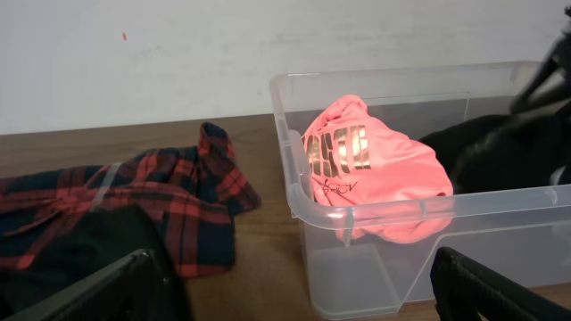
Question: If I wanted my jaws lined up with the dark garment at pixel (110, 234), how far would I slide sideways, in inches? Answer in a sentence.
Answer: The left/right gap between the gripper fingers and the dark garment at pixel (110, 234) measures 6.1 in to the left.

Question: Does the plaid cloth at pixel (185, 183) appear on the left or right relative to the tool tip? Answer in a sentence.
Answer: With the gripper as reference, the plaid cloth at pixel (185, 183) sits to the left.

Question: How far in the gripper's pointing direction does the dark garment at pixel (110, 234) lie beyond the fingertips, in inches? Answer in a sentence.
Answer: The along-axis distance from the fingertips to the dark garment at pixel (110, 234) works out to 4.9 in.

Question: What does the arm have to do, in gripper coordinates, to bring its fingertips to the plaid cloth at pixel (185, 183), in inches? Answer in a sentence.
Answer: Using the gripper's own axes, the move from the fingertips to the plaid cloth at pixel (185, 183) is 4.7 in to the left, 3.9 in down and 8.6 in forward.

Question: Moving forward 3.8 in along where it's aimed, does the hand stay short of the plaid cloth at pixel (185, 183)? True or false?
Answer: true

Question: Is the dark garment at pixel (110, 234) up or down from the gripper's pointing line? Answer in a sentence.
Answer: To aim directly at the dark garment at pixel (110, 234), the end effector must shift, in its own frame, down.

